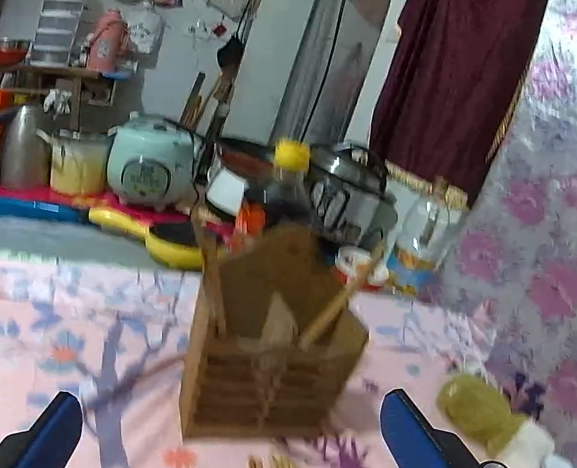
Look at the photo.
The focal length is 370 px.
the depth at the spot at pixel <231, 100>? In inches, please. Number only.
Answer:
84.5
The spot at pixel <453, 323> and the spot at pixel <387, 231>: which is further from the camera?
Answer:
spot at pixel <387, 231>
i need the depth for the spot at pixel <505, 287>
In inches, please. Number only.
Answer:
26.6
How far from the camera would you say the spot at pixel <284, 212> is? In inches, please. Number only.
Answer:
13.6
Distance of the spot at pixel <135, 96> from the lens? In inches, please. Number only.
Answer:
82.8
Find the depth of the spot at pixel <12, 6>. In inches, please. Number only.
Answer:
60.0
